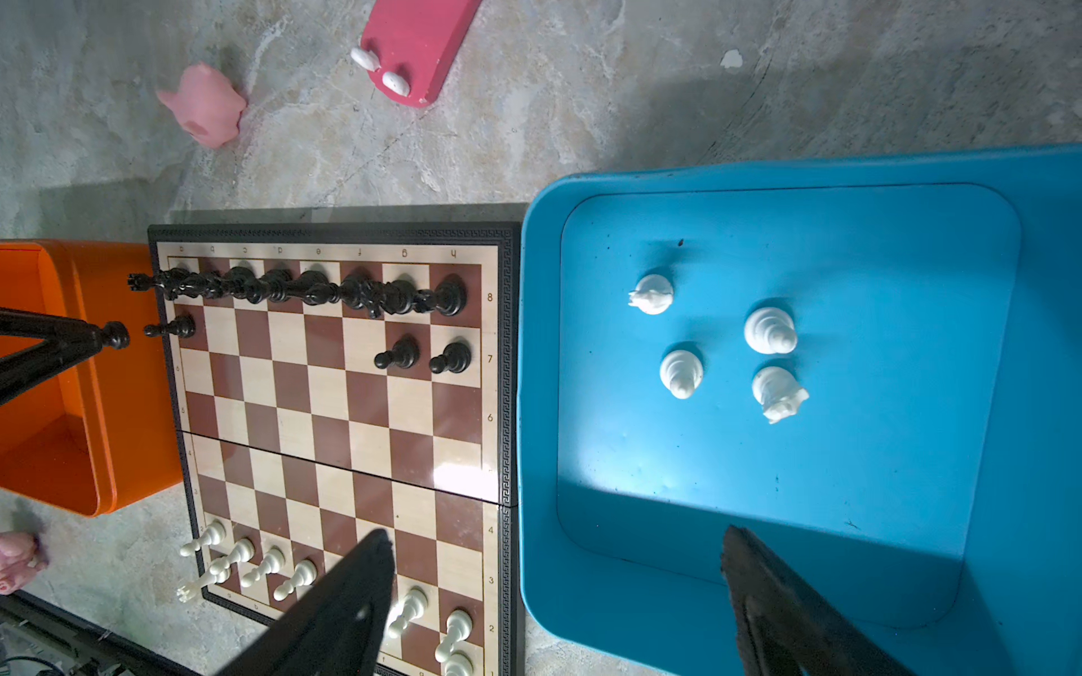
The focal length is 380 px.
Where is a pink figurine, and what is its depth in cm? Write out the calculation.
Pixel: (204, 104)
Edges: (181, 126), (231, 85)
Size in the image = sqrt((231 - 181)^2 + (126 - 85)^2) = 65 px
Actual size ≈ 3.8 cm
Distance from the camera = focal length * actual size / size in the image = 380 * 3.8 / 65 = 22.2 cm
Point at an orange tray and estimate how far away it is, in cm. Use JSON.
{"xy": [110, 454], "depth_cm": 26.3}
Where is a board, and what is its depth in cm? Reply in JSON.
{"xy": [328, 449], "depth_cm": 24.9}
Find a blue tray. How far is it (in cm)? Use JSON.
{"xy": [914, 257], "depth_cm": 15.4}
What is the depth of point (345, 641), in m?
0.08
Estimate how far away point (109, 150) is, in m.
0.30
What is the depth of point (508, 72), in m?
0.20
